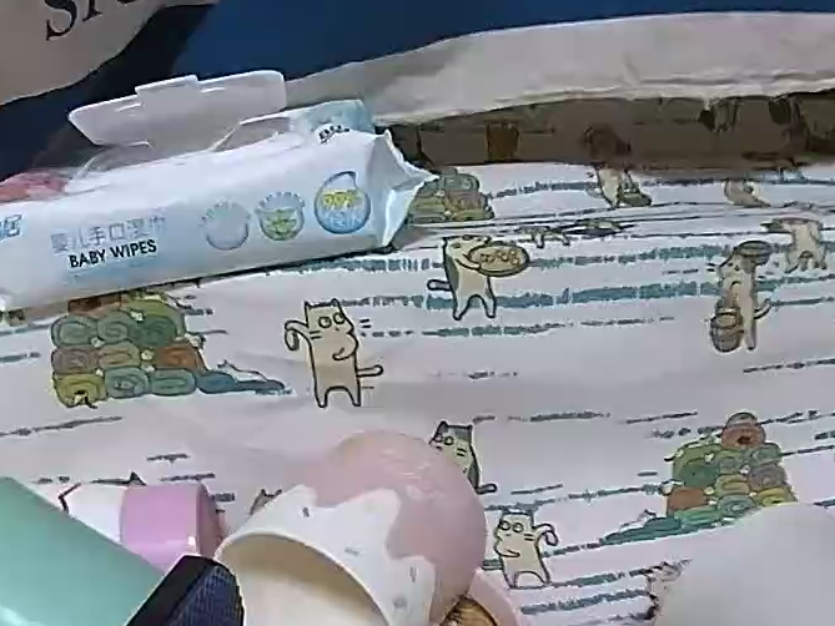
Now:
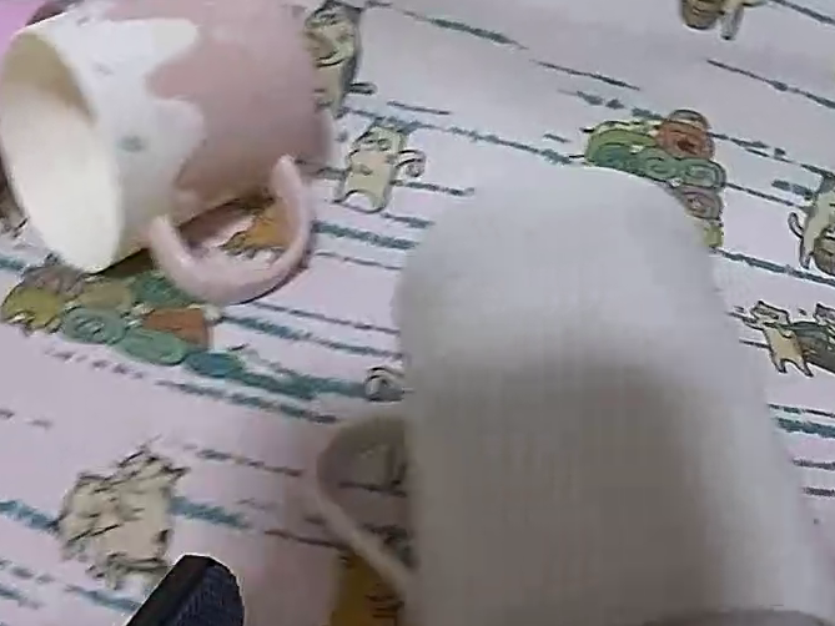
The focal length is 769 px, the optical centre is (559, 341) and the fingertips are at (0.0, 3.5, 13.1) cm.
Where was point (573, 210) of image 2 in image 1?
[759, 544]
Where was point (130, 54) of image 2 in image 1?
[363, 532]
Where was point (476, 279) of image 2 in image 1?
[735, 621]
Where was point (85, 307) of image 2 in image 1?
out of view
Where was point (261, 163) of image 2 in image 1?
[466, 581]
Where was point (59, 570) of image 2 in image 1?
out of view
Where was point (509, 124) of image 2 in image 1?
[610, 476]
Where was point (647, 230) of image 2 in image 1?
[809, 534]
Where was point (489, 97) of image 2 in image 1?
[590, 462]
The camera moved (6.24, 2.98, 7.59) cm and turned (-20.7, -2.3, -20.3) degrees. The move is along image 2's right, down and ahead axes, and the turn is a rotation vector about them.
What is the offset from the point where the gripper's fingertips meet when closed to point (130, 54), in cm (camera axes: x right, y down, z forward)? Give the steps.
Match in image 1: (363, 532)
Lens distortion: too large to triangulate
Depth by eye: about 18.3 cm
Right of the camera: about -12.2 cm
Down from the camera: about -8.2 cm
From the fingertips = (right, down, depth) - fingertips = (-12.2, -8.2, 18.3) - (0.0, 3.5, 13.1) = (-12.2, -11.7, 5.2) cm
Between the fingers? no
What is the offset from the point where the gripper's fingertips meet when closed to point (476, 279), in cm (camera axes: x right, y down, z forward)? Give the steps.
Match in image 1: (735, 621)
Lens distortion: large, but it has little effect on this depth
With the camera's turn undone = (735, 621) rotated by (20.7, 2.3, 20.3) degrees = (699, 383)
Parallax in x = 699 - 476 = 223 px
Pixels from centre = 699 - 559 = 140 px
Depth = (focal length * move right - pixels from centre * move ahead) / parallax = (769 * 6.24 - 140 * 7.59) / 223 = (4798.56 - 1062.6) / 223 = 3735.96 / 223 = 16.8 cm
Right of the camera = (x - centre x) * depth / focal length = (476 - 559) * 16.8 / 769 = -1.8 cm
Down from the camera = (y - centre y) * depth / focal length = (279 - 341) * 16.8 / 769 = -1.4 cm
From the fingertips = (right, down, depth) - fingertips = (-1.8, -1.4, 16.8) - (0.0, 3.5, 13.1) = (-1.8, -4.9, 3.7) cm
Between the fingers? no
